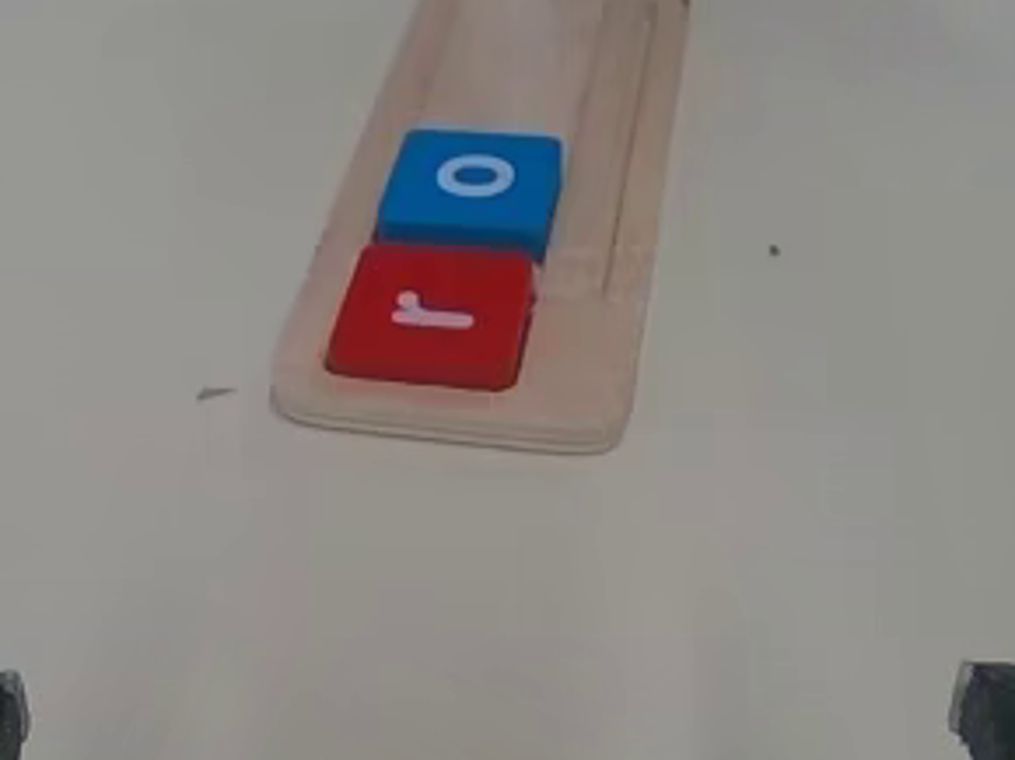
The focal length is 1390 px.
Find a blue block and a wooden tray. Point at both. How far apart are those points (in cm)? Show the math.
Blue block: at (467, 187), depth ≈ 29.2 cm
Wooden tray: at (544, 29), depth ≈ 34.2 cm
Difference in the image plane ≈ 5.9 cm
Depth difference = 34.2 − 29.2 = 5.0 cm
Total distance = √(difference in the image plane² + depth difference²) = √(5.9² + 5.0²) = 7.7 cm
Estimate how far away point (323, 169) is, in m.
0.308
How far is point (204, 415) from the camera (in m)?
0.260
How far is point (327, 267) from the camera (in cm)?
28.5
